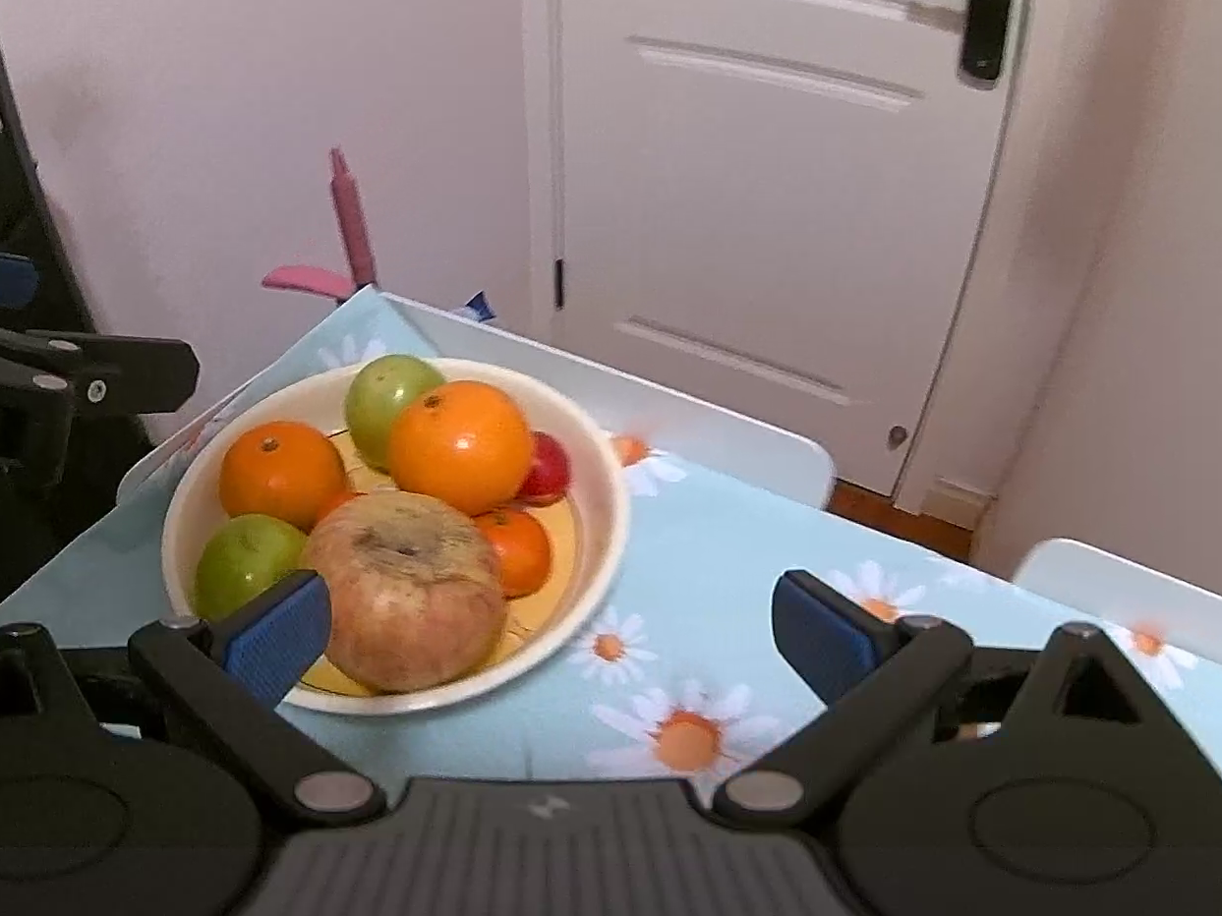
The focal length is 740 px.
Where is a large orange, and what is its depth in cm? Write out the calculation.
Pixel: (463, 442)
Edges: (398, 417), (528, 469)
Apparent size = √((528 − 398)² + (469 − 417)²) = 140 px
Real size ≈ 5.5 cm
Distance from the camera = focal length × real size ÷ apparent size = 740 × 5.5 ÷ 140 = 29.1 cm
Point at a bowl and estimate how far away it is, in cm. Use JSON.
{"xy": [588, 527], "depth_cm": 31.2}
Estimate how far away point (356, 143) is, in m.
0.969
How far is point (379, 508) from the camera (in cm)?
24.5
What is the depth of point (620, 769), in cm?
23.7
